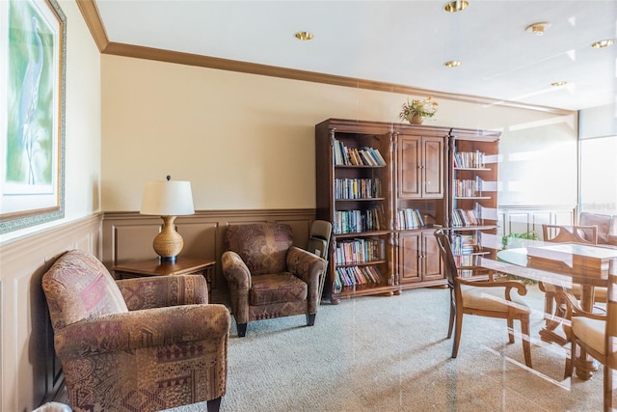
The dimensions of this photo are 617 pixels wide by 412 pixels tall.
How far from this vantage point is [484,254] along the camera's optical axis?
422cm

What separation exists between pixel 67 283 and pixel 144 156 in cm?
200

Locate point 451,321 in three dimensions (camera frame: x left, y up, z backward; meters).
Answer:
(-1.16, -0.94, -2.69)

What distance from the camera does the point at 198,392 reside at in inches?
64.2

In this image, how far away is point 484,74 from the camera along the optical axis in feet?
12.3

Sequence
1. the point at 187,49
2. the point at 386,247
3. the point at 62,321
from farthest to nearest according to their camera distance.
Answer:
the point at 386,247
the point at 187,49
the point at 62,321

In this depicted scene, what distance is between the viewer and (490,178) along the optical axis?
4449mm

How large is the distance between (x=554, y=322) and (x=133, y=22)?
13.8 ft

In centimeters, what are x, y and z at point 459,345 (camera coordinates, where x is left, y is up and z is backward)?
(-117, -108, -255)

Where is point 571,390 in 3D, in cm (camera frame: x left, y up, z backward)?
(-163, -114, -205)

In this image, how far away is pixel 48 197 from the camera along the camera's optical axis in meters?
1.60

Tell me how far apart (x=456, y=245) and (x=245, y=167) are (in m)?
2.83

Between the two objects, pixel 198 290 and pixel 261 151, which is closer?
pixel 198 290

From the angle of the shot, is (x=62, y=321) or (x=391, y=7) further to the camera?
(x=391, y=7)

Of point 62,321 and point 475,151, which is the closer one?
point 62,321

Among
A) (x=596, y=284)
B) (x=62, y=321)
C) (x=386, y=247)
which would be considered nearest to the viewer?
(x=62, y=321)

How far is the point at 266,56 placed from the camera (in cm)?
327

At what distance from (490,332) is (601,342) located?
1116 millimetres

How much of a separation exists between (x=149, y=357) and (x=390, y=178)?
303 cm

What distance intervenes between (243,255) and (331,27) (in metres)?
2.17

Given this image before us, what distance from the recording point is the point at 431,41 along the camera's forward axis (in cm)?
296

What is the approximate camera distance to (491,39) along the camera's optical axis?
9.52 feet

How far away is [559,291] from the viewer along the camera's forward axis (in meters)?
2.59
